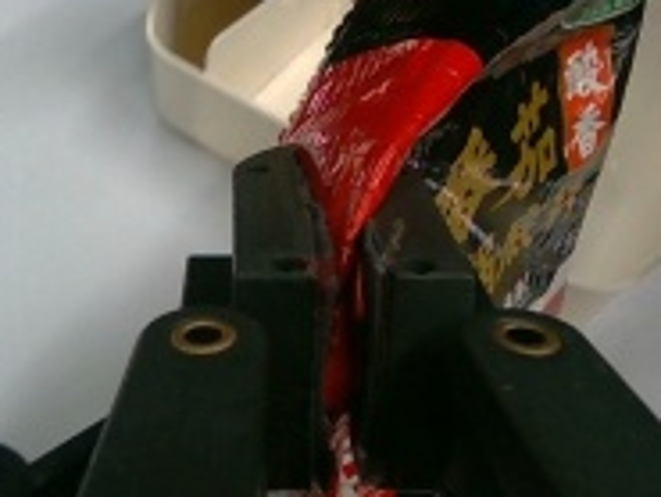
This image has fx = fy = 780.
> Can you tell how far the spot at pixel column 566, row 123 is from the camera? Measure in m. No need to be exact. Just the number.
0.16
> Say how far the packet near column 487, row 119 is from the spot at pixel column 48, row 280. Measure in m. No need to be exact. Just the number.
0.22
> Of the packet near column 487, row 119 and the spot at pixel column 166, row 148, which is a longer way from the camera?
spot at pixel column 166, row 148
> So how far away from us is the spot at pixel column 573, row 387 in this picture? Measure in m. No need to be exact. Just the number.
0.07
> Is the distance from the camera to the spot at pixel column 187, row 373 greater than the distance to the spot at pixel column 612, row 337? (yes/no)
No
